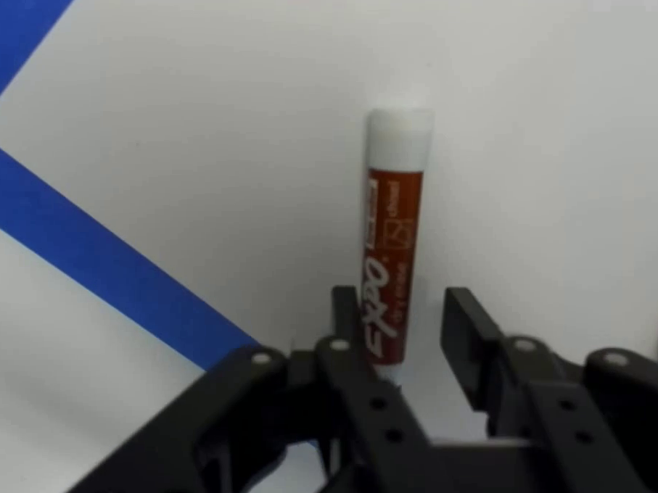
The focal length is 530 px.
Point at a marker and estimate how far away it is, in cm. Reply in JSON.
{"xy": [399, 127], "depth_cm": 16.1}
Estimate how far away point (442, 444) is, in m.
0.098
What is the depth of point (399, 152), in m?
0.162
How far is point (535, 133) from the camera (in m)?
0.170
